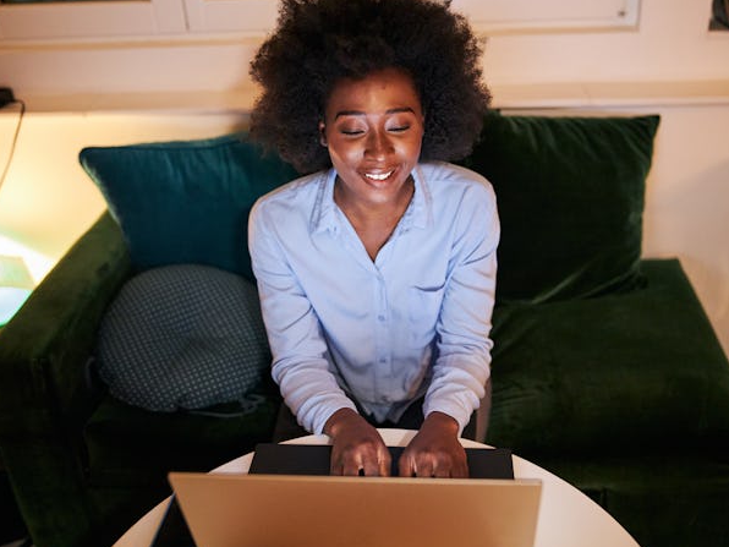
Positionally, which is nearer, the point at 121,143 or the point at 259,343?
the point at 259,343

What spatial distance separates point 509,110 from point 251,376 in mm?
959

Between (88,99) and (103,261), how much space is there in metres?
0.60

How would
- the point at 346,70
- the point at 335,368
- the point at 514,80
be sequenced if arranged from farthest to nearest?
1. the point at 514,80
2. the point at 335,368
3. the point at 346,70

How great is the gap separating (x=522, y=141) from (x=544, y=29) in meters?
0.42

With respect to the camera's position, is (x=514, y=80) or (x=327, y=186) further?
(x=514, y=80)

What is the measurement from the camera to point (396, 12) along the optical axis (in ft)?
4.49

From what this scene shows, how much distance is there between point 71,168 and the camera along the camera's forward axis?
7.48ft

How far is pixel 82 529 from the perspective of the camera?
5.71 feet

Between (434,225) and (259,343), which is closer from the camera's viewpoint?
(434,225)

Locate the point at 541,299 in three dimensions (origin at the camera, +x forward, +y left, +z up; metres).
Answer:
(1.96, -0.43, -0.06)

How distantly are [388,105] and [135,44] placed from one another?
1.15 m

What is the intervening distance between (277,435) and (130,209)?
2.32 ft

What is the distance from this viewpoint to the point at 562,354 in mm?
1781

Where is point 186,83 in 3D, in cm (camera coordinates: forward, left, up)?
(223, 48, 52)

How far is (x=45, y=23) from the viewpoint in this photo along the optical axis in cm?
224

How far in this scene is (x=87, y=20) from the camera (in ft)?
7.31

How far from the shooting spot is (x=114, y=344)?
1.71 meters

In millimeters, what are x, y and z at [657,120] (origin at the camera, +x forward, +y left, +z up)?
(1919, -695, 363)

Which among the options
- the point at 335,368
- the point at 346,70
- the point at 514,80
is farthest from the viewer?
the point at 514,80

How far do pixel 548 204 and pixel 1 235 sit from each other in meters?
1.57

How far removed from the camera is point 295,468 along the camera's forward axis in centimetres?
119

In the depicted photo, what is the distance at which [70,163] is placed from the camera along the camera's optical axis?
2.27 m
